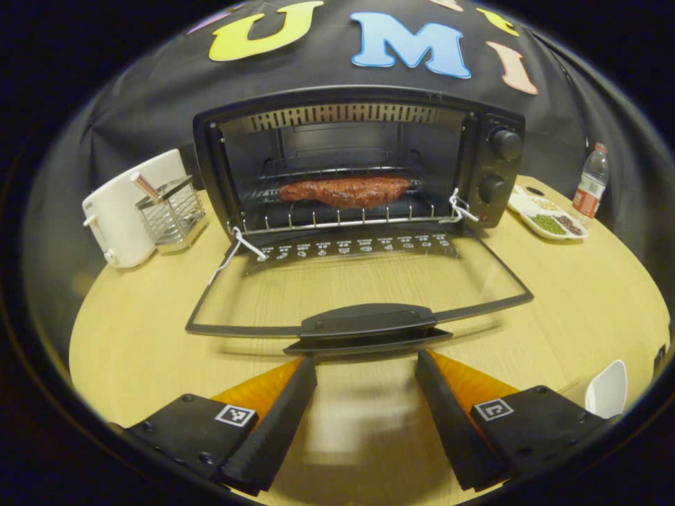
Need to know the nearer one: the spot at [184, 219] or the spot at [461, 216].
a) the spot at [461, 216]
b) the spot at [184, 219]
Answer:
a
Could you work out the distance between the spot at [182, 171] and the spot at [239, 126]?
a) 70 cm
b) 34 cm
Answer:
b
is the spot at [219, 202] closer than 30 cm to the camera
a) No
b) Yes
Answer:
b
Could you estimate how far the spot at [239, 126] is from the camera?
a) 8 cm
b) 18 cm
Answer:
b
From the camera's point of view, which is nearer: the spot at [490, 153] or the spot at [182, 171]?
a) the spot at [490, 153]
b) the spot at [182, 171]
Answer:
a
